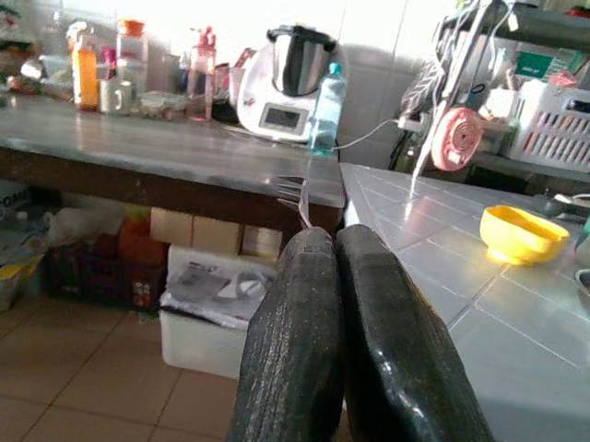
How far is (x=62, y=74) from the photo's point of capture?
1053 mm

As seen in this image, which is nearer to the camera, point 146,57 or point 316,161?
point 316,161

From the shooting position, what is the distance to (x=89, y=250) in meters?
1.27

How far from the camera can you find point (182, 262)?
1.21 metres

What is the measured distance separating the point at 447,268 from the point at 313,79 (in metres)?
0.75

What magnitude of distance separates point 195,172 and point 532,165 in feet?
2.73

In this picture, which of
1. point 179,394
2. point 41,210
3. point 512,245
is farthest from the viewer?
point 41,210

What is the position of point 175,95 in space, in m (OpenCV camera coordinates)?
(-0.359, -0.359, 1.112)

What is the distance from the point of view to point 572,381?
0.30 meters

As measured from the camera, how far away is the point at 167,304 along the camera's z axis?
1.02 meters

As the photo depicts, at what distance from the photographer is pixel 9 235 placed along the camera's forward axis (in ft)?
3.87

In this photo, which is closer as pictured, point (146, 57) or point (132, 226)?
point (146, 57)

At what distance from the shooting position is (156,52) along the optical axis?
1.23 meters

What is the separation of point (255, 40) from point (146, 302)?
3.221 feet

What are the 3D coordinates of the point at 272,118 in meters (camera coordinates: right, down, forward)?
(-0.062, -0.264, 1.013)

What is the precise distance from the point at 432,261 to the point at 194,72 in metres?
0.92

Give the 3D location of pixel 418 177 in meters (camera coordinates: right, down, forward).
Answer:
(0.315, -0.095, 0.940)

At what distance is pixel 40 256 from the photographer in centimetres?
117.6

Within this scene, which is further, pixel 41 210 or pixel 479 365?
pixel 41 210

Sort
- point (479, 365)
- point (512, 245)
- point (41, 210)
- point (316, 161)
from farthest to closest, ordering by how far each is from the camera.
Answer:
point (41, 210), point (316, 161), point (512, 245), point (479, 365)

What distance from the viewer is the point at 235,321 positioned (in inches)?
39.72

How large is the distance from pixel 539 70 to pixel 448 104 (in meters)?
0.43

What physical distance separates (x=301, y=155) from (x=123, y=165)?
423 millimetres
